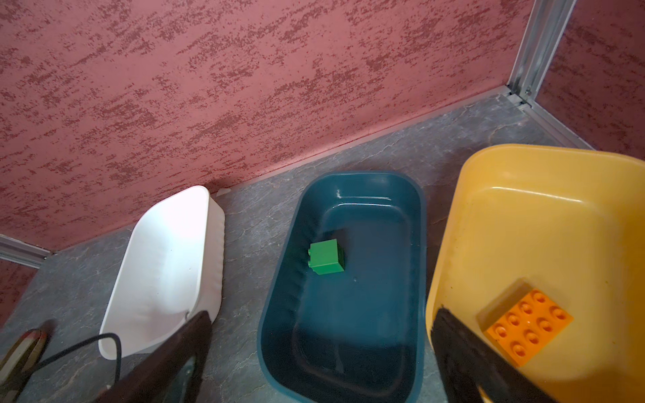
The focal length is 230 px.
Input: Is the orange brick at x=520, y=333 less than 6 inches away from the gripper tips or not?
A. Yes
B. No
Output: B. No
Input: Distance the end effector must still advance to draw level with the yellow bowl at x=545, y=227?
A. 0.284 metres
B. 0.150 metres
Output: B. 0.150 metres
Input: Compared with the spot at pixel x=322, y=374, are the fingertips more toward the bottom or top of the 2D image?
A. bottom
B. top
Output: B. top
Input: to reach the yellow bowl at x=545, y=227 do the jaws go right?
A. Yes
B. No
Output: A. Yes
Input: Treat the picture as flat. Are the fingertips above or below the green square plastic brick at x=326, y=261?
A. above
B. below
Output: B. below
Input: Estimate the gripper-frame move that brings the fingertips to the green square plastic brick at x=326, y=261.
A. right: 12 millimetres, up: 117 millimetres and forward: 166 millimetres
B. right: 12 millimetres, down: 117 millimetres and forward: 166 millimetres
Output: B. right: 12 millimetres, down: 117 millimetres and forward: 166 millimetres
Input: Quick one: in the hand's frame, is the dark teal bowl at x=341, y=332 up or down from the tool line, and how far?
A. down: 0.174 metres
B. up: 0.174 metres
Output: A. down: 0.174 metres
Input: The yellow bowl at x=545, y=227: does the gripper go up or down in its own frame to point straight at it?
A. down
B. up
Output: A. down
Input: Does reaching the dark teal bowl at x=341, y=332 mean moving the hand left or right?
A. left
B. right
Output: B. right
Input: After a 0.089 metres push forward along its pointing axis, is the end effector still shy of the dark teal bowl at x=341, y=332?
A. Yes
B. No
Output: A. Yes
